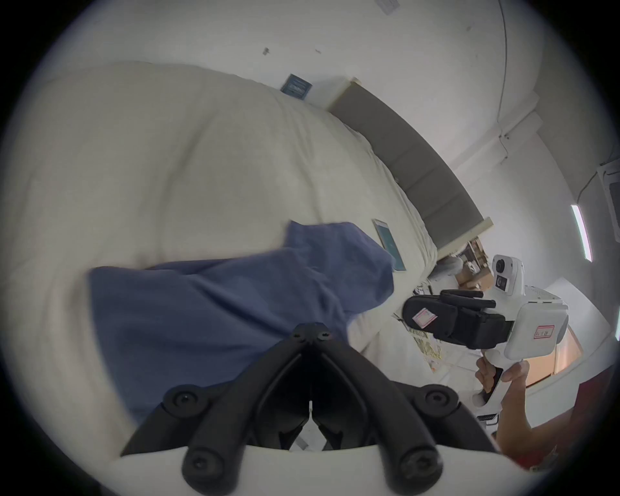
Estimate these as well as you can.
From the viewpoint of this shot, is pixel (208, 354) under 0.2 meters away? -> Yes
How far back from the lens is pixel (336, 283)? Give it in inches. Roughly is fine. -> About 10 inches
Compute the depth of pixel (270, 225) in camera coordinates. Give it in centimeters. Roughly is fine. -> About 26 centimeters
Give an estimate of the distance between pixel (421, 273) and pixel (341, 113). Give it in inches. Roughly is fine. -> About 41 inches
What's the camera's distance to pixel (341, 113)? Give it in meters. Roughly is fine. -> About 0.97 meters
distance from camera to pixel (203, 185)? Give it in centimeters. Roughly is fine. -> About 21 centimeters
